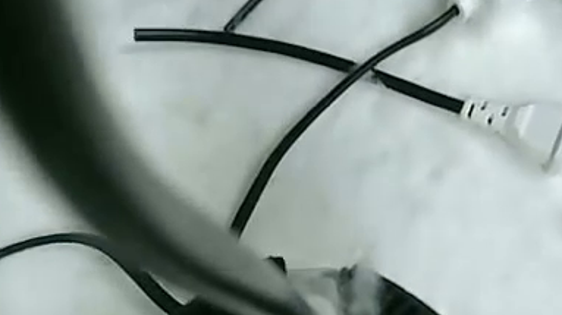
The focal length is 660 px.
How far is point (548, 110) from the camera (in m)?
0.228
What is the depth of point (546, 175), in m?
0.223
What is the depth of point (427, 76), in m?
0.239
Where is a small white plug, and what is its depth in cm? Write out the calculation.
Location: (543, 129)
Edges: (539, 162), (543, 101)
Span in the image = sqrt((543 - 539)**2 + (162 - 101)**2) = 61 px
Real span ~ 2.2 cm
Distance = focal length * real span / span in the image = 660 * 2.2 / 61 = 23.8 cm
